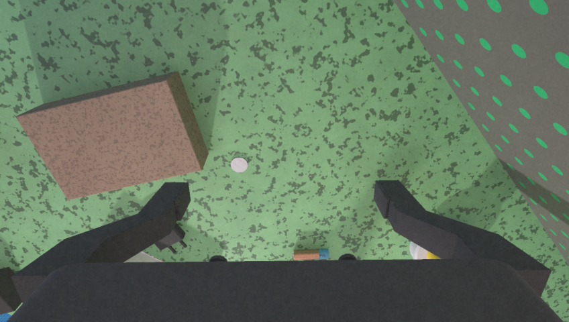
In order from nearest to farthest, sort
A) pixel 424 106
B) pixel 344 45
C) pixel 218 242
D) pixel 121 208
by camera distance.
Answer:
pixel 344 45 → pixel 424 106 → pixel 121 208 → pixel 218 242

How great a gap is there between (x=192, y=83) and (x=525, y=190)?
1.400ft

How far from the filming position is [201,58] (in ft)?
1.14

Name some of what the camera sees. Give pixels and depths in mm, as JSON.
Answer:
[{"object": "coin", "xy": [239, 164], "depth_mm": 403}, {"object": "block", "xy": [8, 292], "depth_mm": 451}, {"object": "battery", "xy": [311, 254], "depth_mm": 458}, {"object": "box", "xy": [117, 136], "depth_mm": 335}]

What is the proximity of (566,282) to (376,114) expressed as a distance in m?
0.45

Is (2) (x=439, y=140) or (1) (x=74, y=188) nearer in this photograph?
(1) (x=74, y=188)

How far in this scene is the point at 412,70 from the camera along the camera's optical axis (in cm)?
36.2

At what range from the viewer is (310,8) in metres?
0.33

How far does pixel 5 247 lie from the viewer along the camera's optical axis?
446mm

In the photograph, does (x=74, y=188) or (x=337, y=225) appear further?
(x=337, y=225)

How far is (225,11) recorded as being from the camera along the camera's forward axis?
0.33 metres

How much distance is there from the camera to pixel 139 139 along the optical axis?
337 mm

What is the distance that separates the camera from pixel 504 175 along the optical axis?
428 millimetres

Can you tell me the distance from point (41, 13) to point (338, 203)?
1.281 feet

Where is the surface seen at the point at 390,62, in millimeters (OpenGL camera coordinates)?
(117, 109, -357)

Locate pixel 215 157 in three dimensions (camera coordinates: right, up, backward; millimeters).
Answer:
(-85, 4, -399)

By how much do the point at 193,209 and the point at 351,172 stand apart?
21.3 cm

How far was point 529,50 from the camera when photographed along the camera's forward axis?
0.616 feet
